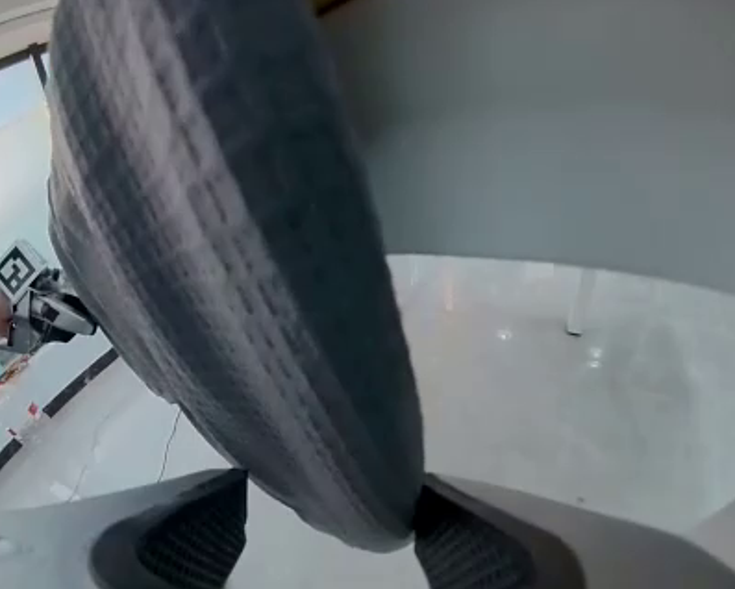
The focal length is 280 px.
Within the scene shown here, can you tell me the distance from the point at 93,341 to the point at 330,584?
2.194 meters

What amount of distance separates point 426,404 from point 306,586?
1.913ft

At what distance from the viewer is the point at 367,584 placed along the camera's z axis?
1.308 ft

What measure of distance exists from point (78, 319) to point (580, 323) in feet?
4.440

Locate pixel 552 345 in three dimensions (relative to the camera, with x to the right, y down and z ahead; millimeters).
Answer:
(643, 155, 882)

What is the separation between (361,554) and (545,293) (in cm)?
116.5

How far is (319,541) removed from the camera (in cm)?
49.1

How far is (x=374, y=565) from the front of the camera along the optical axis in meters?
0.433

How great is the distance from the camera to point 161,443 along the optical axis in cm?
83.2

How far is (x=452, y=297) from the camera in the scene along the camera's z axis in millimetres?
1242

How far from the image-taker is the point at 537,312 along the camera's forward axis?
3.408ft

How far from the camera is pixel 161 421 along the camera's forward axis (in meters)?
0.942

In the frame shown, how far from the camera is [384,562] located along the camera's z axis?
43.8cm

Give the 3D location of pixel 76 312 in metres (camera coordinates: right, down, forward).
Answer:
(-0.432, 0.008, 0.289)

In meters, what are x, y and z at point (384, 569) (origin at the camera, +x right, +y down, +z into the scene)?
(0.056, 0.574, 0.424)

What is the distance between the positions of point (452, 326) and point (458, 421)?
425 mm

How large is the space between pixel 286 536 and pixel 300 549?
5.5 centimetres

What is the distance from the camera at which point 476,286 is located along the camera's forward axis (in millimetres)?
1276
